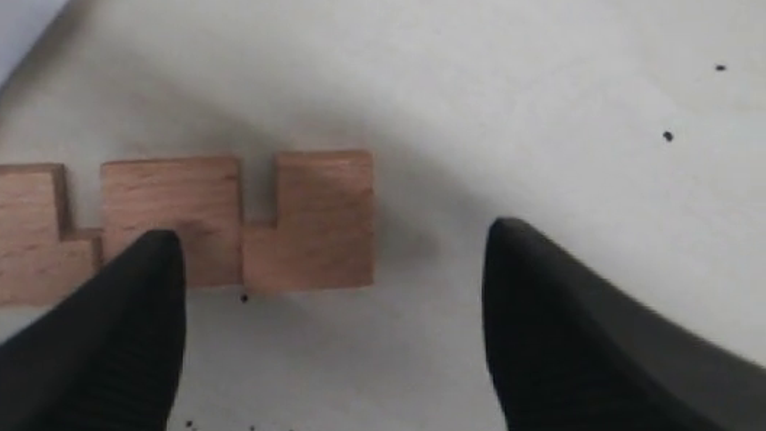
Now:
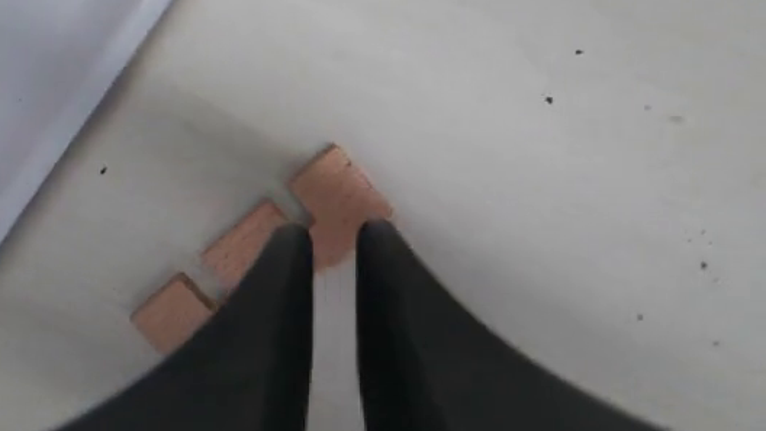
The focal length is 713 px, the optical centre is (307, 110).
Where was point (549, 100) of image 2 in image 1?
[666, 137]
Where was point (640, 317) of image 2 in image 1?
out of view
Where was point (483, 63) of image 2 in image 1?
[579, 76]
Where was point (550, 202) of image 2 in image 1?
[650, 281]
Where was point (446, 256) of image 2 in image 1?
hidden
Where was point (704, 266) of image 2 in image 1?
out of view
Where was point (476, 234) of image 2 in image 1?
hidden
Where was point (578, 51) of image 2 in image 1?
[717, 68]
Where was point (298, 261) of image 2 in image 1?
on the gripper
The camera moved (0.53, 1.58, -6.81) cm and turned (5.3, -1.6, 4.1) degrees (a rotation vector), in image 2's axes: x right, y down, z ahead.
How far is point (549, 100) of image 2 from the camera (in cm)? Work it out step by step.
In image 1: (666, 137)
Lens distortion: small
With the camera's turn undone = (666, 137) rotated by (-5.3, 1.6, -4.1) degrees = (697, 177)
Parallax in x = 697 - 549 = 148 px
Pixels from centre = 697 - 307 = 390 px
Depth = (focal length * move right - pixels from centre * move ahead) / parallax = (713 * 0.53 - 390 * (-6.81)) / 148 = (377.89 - (-2655.9)) / 148 = 3033.79 / 148 = 20.5 cm
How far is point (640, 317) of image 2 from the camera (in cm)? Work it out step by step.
In image 1: out of view, so can't triangulate
Depth by eye ≈ 21.2 cm
